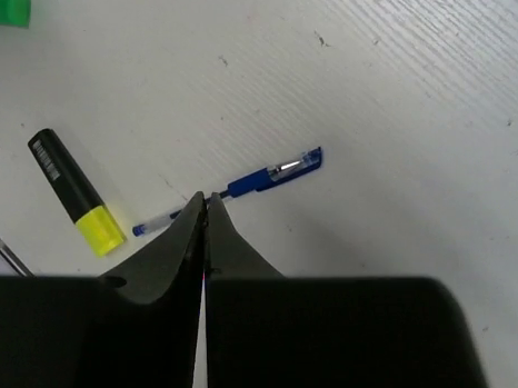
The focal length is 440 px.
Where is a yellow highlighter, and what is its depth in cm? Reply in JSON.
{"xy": [92, 218], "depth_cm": 32.0}
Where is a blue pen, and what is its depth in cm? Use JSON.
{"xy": [270, 177], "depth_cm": 27.5}
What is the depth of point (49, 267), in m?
0.36
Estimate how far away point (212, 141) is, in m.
0.29
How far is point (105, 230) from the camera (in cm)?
32.0
